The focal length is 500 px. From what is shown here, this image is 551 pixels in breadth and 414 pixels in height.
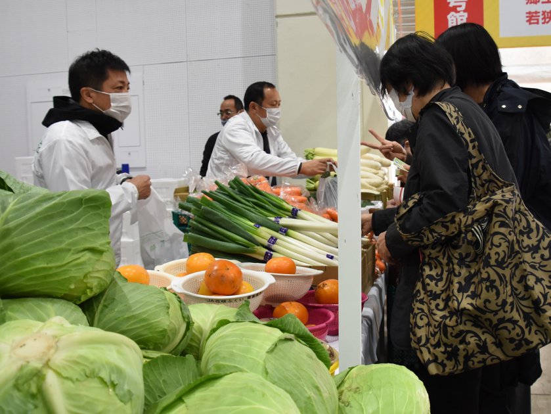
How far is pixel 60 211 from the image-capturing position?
658 mm

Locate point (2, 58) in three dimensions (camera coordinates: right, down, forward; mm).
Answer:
(-3985, -2160, 7277)

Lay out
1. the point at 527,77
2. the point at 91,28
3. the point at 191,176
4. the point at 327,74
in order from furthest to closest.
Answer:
the point at 527,77
the point at 91,28
the point at 327,74
the point at 191,176

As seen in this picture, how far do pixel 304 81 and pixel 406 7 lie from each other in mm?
3145

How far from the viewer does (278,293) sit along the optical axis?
5.94 feet

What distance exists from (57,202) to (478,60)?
213 cm

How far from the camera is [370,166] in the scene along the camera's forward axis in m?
4.23

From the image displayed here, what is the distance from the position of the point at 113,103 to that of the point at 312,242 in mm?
1522

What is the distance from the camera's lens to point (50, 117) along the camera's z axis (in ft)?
9.04

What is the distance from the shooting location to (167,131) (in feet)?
22.5

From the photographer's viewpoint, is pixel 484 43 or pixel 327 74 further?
pixel 327 74

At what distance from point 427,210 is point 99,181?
1.90 metres

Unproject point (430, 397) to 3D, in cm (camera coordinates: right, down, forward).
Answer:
(62, 76, 200)

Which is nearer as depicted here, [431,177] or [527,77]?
[431,177]

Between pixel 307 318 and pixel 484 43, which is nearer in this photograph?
pixel 307 318

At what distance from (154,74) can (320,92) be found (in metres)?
2.43

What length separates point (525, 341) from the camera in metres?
1.66

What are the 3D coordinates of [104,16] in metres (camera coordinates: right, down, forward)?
(-2.36, -2.63, 6.90)

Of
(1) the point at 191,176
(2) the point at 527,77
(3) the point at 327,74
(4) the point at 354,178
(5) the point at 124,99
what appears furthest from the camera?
(2) the point at 527,77

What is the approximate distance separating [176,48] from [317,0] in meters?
6.35

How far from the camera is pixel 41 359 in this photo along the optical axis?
0.44 metres

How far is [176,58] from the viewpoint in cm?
673

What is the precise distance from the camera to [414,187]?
1.89 metres
